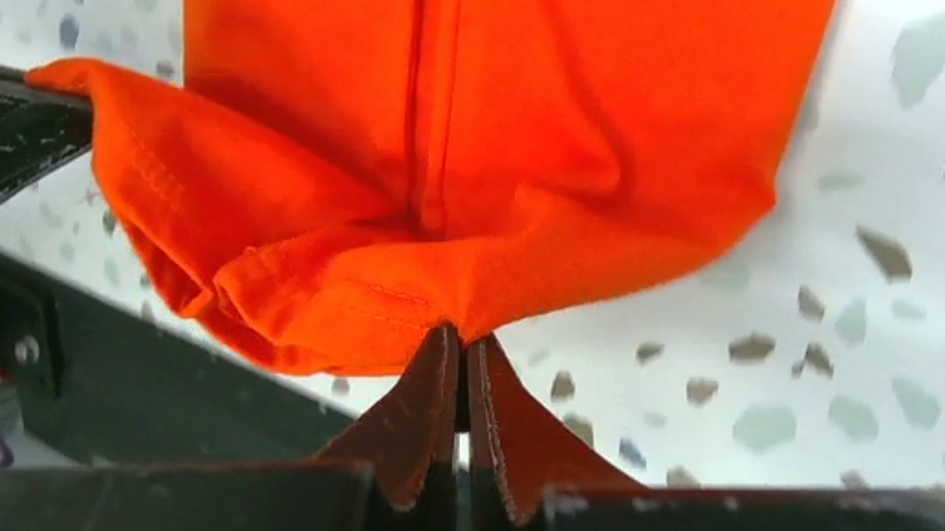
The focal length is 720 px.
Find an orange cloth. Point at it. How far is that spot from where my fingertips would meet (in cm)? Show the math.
Where the fingertips would meet: pixel (463, 347), depth ≈ 14.9 cm
Orange cloth: pixel (502, 46), depth ≈ 21.7 cm
Forward = object depth - fingertip depth = 21.7 - 14.9 = 6.8 cm
Right of the fingertips ≈ 1.1 cm
Down from the fingertips ≈ -8.2 cm
Distance = √(forward² + right² + down²) = √(6.8² + 1.1² + (-8.2)²) = 10.7 cm
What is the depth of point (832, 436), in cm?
21.8
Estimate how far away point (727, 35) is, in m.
0.190
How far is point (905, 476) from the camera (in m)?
0.212
